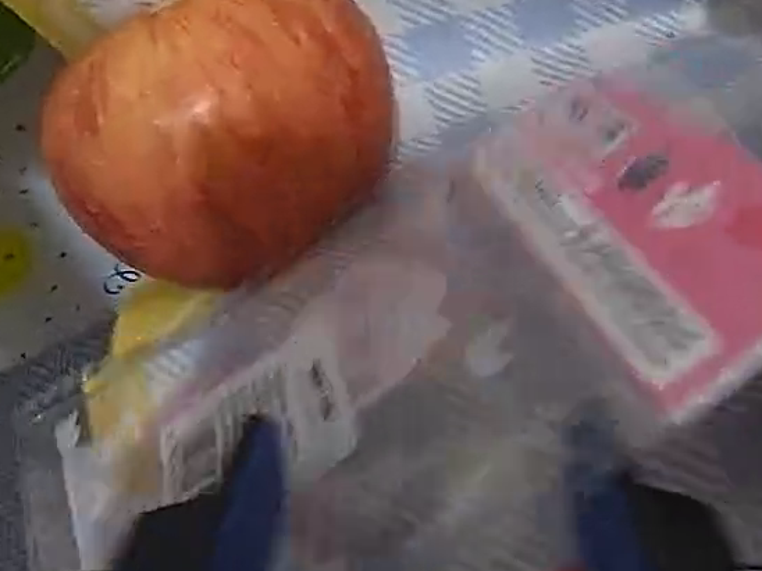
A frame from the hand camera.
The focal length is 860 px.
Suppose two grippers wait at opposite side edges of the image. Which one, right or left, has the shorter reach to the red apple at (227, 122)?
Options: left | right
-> left
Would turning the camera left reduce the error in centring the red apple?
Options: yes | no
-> yes
